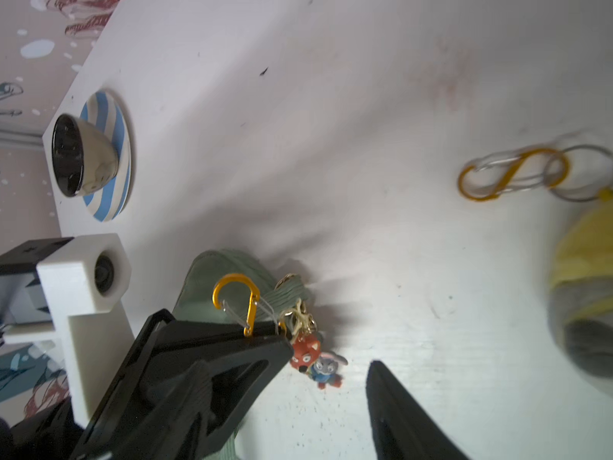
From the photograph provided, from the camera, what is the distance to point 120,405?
0.116 meters

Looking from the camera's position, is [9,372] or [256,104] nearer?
[256,104]

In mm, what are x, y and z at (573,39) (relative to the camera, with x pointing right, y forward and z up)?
(145, 151, 97)

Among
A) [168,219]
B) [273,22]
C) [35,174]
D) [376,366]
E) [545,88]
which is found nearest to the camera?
[376,366]

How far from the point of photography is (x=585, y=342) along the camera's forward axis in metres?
0.121

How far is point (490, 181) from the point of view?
174mm

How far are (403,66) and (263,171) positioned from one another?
0.467ft

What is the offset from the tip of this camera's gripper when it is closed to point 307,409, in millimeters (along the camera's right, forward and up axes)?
(7, 164, -117)

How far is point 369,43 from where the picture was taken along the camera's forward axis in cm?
20.1

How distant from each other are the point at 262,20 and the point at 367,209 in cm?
19.8

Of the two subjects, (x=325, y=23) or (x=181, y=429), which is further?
(x=325, y=23)

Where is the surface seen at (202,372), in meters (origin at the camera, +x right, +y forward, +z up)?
(-0.036, 0.087, -0.046)

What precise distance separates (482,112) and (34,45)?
66.4cm

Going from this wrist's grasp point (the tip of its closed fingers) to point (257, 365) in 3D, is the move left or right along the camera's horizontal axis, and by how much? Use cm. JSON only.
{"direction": "left", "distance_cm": 2.2}

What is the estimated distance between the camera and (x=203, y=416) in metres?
0.088

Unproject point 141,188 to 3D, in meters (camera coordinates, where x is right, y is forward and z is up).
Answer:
(-0.249, 0.370, 0.059)

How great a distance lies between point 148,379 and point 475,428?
217 millimetres

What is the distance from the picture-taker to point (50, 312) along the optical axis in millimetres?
104

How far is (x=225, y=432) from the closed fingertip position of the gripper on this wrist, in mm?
88

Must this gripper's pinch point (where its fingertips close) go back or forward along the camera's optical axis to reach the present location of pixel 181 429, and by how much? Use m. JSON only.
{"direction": "back", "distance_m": 0.025}

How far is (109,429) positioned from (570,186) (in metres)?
0.264

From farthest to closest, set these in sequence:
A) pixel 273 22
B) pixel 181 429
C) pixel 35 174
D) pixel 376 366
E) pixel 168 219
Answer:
pixel 35 174 > pixel 168 219 > pixel 273 22 > pixel 376 366 > pixel 181 429

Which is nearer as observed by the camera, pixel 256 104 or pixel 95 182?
pixel 256 104

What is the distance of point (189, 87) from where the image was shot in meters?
0.301

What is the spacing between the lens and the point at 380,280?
213mm

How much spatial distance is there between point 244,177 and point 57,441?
8.83 inches

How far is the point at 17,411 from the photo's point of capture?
0.474 metres
